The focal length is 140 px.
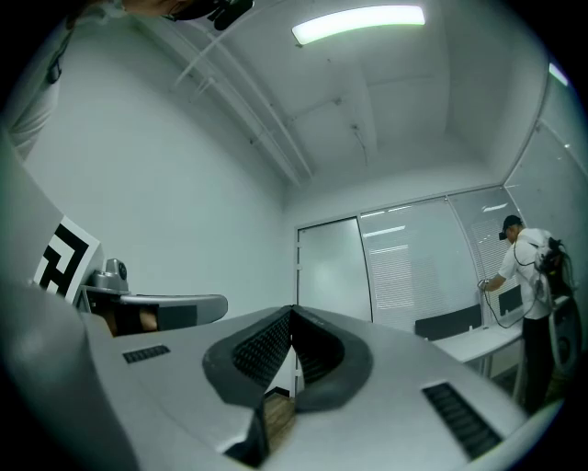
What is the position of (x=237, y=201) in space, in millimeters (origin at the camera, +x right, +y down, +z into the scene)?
(-642, -410, 1511)

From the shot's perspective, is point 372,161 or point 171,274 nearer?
point 171,274

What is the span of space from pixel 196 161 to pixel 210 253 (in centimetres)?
88.4

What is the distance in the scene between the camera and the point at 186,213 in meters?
0.939

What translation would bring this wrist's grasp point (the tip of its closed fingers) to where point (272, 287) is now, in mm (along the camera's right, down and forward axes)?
(-264, 609, 1629)

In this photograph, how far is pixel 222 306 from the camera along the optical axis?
127 millimetres

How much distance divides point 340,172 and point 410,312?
2.242m

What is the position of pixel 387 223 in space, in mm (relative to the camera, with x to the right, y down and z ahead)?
(1186, -171, 1554)

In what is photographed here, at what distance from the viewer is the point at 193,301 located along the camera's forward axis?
0.099m

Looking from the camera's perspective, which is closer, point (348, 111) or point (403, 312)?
point (403, 312)

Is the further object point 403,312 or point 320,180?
point 320,180

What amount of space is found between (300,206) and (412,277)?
6.137 feet

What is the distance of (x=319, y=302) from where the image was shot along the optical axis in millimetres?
1595

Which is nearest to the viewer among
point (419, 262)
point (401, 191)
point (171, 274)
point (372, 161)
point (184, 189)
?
point (171, 274)

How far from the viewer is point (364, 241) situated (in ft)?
5.298

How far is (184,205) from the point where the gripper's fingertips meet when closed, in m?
1.234

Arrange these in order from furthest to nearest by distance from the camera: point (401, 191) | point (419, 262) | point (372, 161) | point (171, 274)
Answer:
point (372, 161) → point (401, 191) → point (419, 262) → point (171, 274)

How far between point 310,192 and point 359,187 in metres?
0.829

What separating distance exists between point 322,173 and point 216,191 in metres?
1.879

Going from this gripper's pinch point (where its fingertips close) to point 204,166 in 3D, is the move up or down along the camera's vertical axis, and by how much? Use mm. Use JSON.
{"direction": "up", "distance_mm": 740}

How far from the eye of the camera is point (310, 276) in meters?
1.787

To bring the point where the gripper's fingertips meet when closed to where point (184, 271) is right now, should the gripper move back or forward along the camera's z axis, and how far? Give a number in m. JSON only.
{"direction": "forward", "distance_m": 0.741}

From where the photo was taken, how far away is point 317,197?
2224mm

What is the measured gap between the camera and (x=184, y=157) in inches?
37.15

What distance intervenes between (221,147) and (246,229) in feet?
3.417

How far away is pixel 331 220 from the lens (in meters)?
1.940

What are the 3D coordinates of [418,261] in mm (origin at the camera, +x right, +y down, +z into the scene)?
(1391, 279, 1222)
